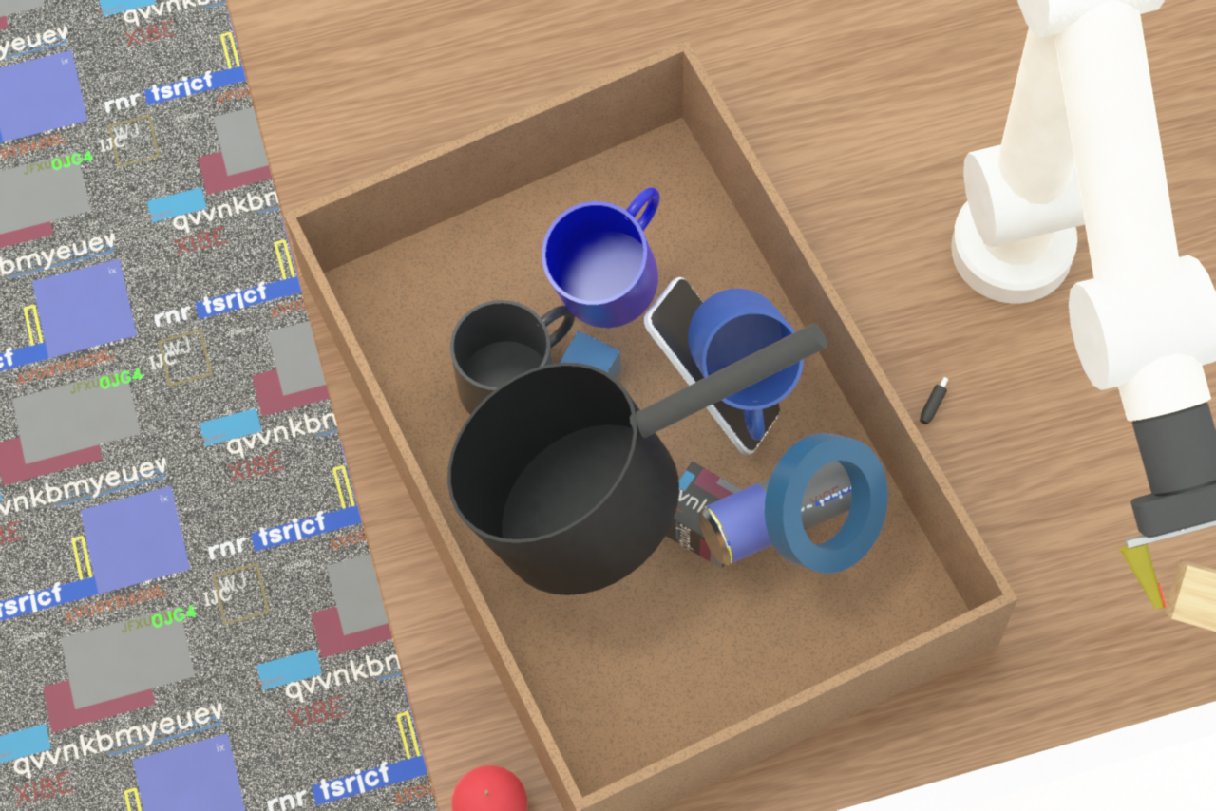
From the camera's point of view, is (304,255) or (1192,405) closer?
(1192,405)

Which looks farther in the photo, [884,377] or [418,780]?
[418,780]

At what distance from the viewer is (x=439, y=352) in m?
2.200

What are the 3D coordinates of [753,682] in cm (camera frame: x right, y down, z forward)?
(12.5, 23.8, 206.7)

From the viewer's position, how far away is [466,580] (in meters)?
1.986

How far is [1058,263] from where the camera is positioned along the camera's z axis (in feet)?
7.177

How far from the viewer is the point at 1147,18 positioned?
2.332 metres

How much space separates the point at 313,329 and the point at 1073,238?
70.1 centimetres

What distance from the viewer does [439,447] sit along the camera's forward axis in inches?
85.10

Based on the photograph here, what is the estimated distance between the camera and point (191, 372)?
3177 mm

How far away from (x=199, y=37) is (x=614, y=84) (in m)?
1.358

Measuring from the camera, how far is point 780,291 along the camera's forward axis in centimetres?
221.8

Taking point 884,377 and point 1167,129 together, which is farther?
point 1167,129

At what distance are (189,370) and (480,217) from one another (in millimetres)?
1028

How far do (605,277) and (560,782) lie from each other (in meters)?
0.463

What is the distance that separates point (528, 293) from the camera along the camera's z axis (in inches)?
87.48

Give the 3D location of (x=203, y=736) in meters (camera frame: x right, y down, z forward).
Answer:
(-0.500, 0.409, 2.976)
